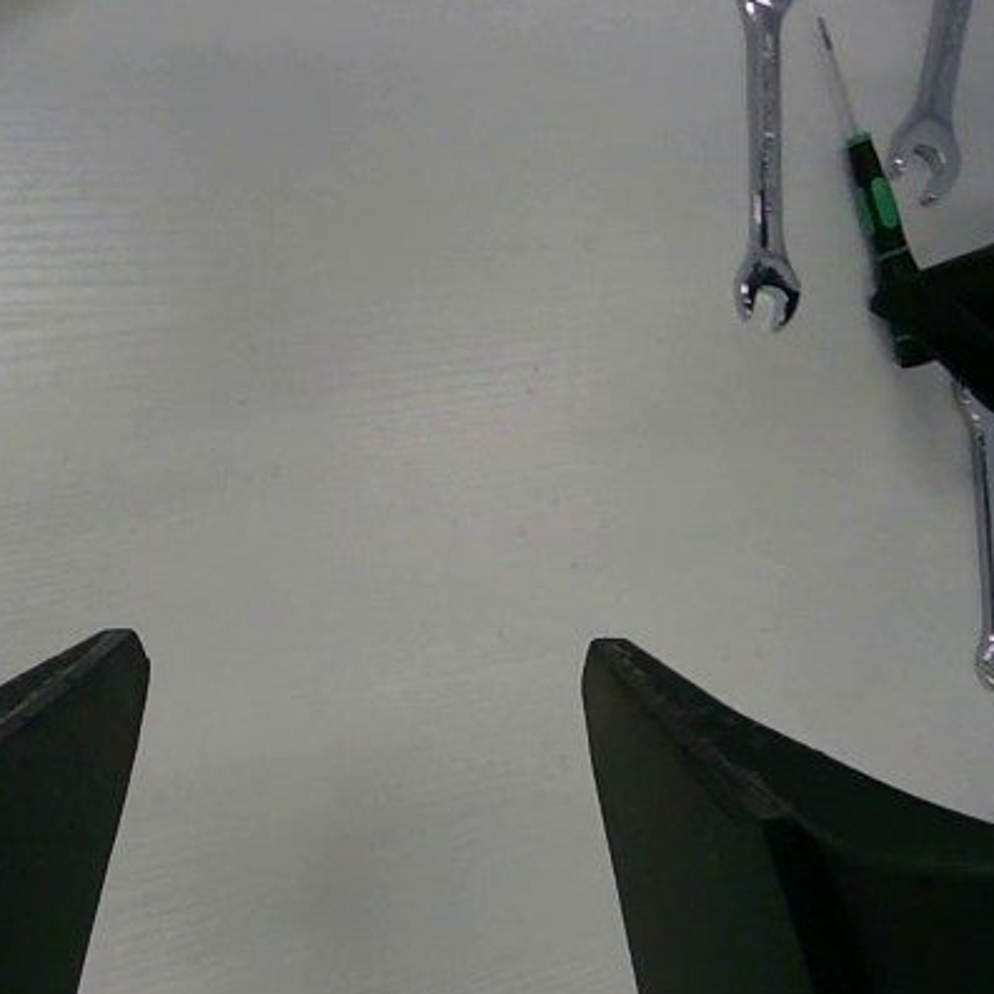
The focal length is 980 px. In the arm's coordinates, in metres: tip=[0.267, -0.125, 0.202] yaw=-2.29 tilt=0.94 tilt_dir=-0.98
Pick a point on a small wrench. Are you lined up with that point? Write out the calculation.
Small wrench: at (925, 133)
Going straight down, the gripper lands at: (196, 603)
Gap right in the image ≈ 0.299 m
Gap up in the image ≈ 0.197 m
Image right, in the arm's axes = (cos(yaw), sin(yaw)) = (cos(-2.29), sin(-2.29)) = (-0.659, -0.752)
Image up, in the arm's axes = (-sin(yaw), cos(yaw)) = (0.752, -0.659)
Move = gap right × image right + gap up × image up = 0.299 × (-0.659, -0.752) + 0.197 × (0.752, -0.659) = (-0.049, -0.355) m
Target = tip + move = (0.267, -0.125) + (-0.049, -0.355) = (0.218, -0.480) m
Distance to move = √((-0.049)² + (-0.355)²) = 0.358 m
Lined up (within 0.02 m)? 0.358 ≥ 0.02, so no
